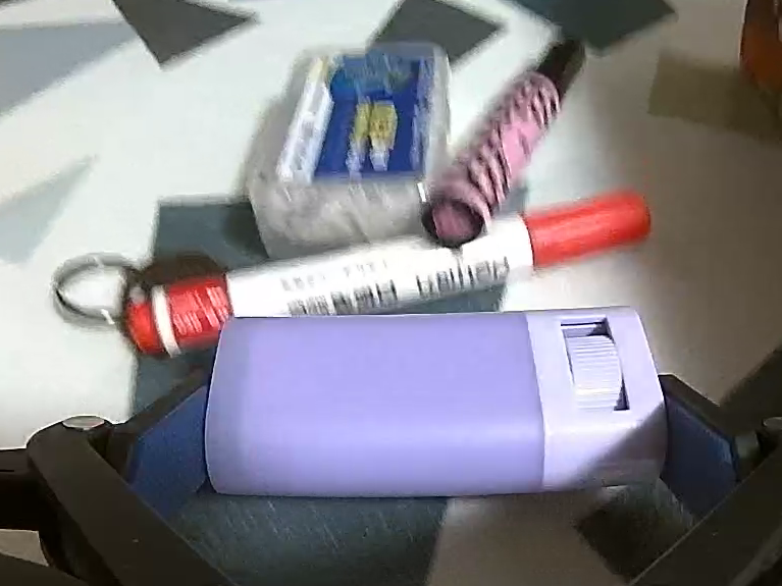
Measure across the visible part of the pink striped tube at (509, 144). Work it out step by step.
Actual span ≈ 1.8 cm
Edges: (479, 123), (531, 160)
Span in the image = √((531 − 479)² + (160 − 123)²) = 64 px
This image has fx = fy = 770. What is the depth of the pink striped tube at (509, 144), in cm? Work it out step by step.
Distance from the camera = focal length × actual span ÷ span in the image = 770 × 1.8 ÷ 64 = 21.7 cm
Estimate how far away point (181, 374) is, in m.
0.187
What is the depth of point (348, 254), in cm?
19.1
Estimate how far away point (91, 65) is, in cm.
31.2
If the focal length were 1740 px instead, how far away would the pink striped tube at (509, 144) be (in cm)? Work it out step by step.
Distance from the camera = focal length × actual span ÷ span in the image = 1740 × 1.8 ÷ 64 = 48.9 cm
